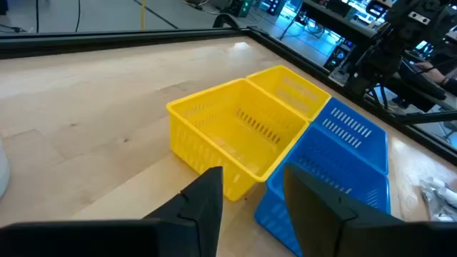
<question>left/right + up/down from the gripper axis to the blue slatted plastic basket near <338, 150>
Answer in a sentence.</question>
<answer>In the tool frame, pointing the fingers straight at the blue slatted plastic basket near <338, 150> calls for a shift of 5.0 in right and 2.7 in down.</answer>
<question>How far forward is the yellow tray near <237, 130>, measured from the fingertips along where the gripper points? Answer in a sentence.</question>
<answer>Along where the gripper points, the separation between its tips and the yellow tray near <237, 130> is 8.1 in.</answer>
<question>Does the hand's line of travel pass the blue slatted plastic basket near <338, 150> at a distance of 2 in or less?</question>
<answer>no</answer>
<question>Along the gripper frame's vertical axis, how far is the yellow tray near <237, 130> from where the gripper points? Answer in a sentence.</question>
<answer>For the arm to point straight at the yellow tray near <237, 130>, its up/down shift in the gripper frame is 2.2 in down.</answer>
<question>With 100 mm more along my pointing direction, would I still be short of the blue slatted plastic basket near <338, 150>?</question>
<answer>yes</answer>
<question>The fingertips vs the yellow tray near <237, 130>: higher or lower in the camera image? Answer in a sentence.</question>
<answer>In the camera image, the fingertips appear lower than the yellow tray near <237, 130>.</answer>
